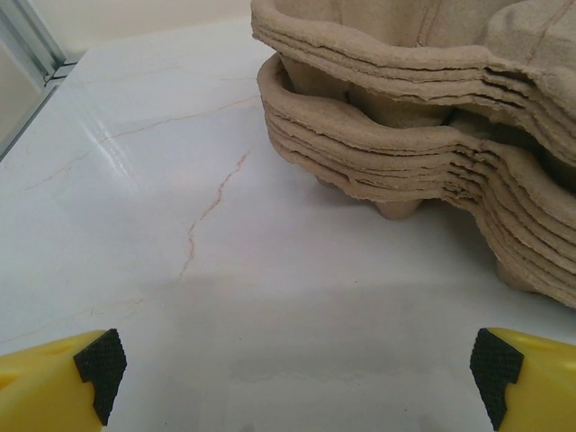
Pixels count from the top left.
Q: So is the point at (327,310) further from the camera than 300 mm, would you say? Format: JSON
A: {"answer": false}
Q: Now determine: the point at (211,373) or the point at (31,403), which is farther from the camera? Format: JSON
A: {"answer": "point at (211,373)"}
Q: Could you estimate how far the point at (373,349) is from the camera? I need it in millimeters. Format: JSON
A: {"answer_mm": 145}
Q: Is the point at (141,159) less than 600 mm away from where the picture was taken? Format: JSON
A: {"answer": true}
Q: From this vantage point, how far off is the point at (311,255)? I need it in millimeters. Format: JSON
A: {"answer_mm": 179}
